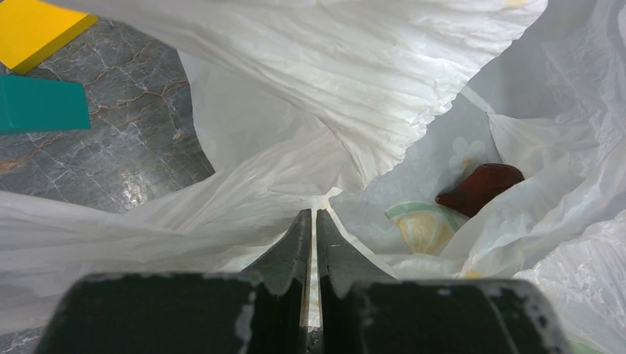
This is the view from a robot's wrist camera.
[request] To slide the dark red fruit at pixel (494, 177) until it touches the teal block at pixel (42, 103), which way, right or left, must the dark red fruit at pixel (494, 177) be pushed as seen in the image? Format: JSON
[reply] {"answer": "left"}
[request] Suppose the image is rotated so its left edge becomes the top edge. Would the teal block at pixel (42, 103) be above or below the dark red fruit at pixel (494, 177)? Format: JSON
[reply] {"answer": "above"}
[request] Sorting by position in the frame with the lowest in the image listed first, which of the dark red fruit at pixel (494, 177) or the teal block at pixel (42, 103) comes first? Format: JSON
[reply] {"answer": "the dark red fruit"}
